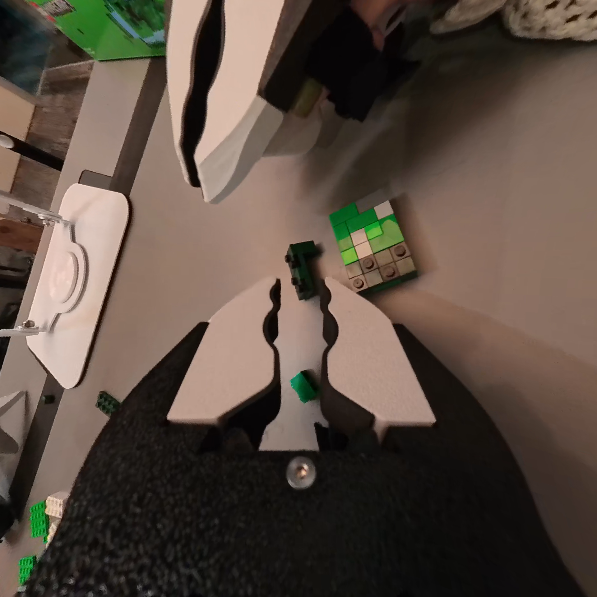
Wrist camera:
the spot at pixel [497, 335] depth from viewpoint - 11.6 centimeters
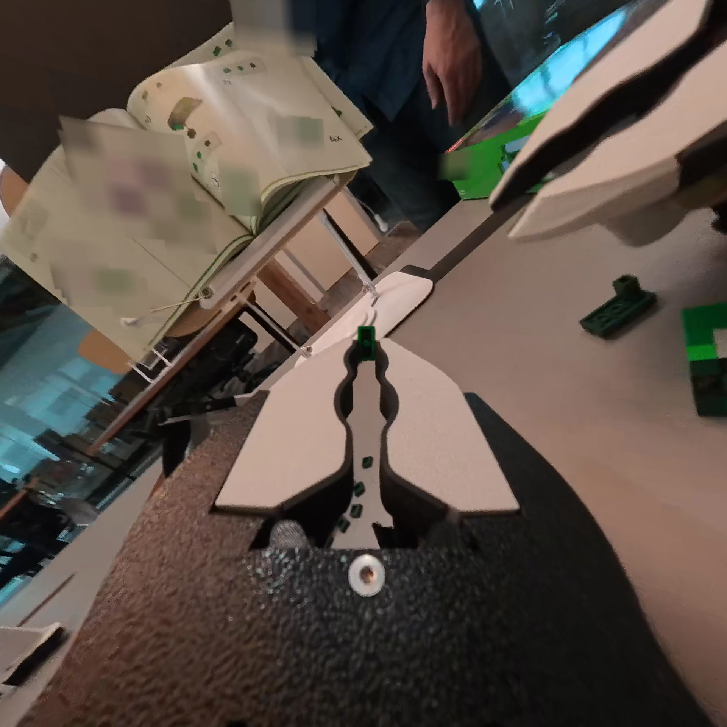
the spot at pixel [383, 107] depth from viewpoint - 66.7 centimeters
